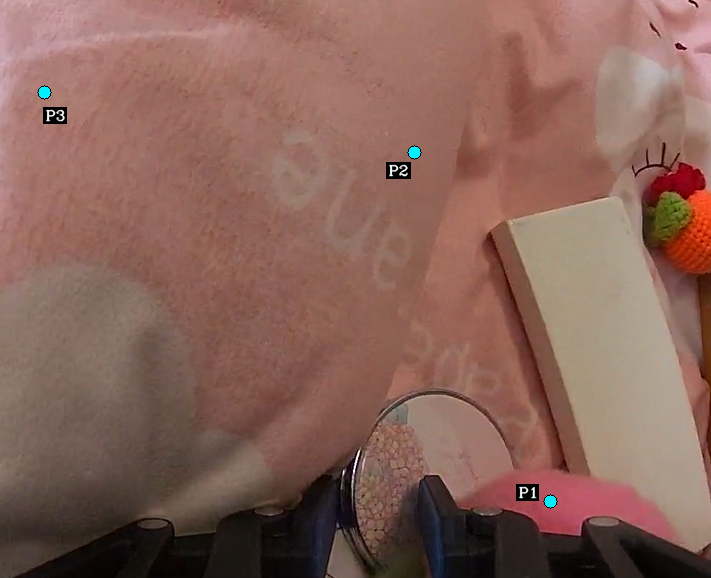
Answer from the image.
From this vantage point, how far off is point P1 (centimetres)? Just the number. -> 13.1
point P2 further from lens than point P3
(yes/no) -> yes
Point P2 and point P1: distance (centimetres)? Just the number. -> 10.2
